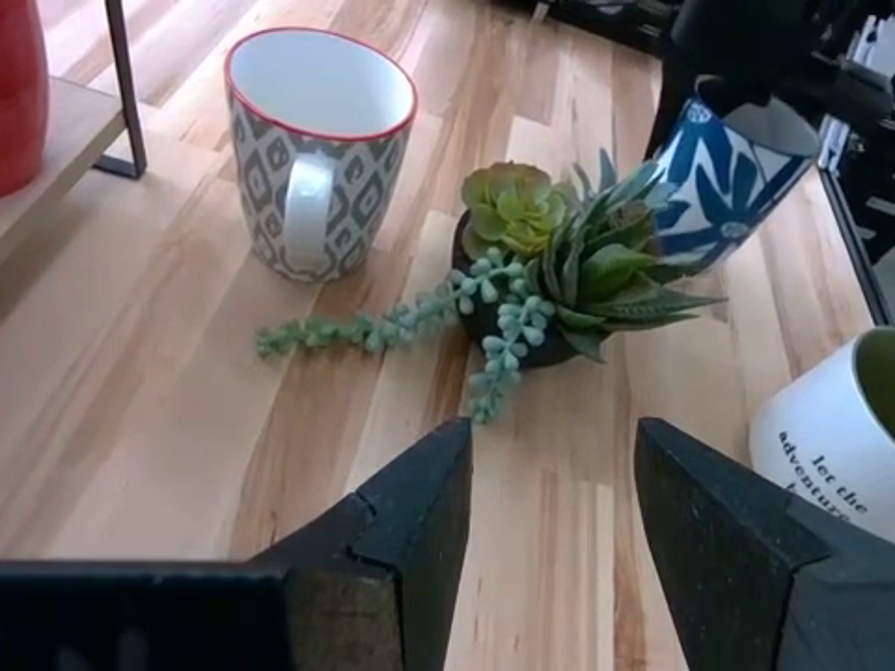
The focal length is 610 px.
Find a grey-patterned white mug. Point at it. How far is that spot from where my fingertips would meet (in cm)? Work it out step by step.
Where the fingertips would meet: pixel (563, 446), depth ≈ 11.0 cm
Grey-patterned white mug: pixel (323, 95), depth ≈ 30.8 cm
Ahead = object depth − fingertip depth = 30.8 − 11.0 = 19.8 cm
Right of the fingertips ≈ -10.4 cm
Down from the fingertips ≈ -14.5 cm
Distance = √(ahead² + right² + down²) = √(19.8² + (-10.4)² + (-14.5)²) = 26.7 cm
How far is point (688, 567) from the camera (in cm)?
8.3
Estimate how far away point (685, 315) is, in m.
0.258
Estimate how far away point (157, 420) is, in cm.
26.4
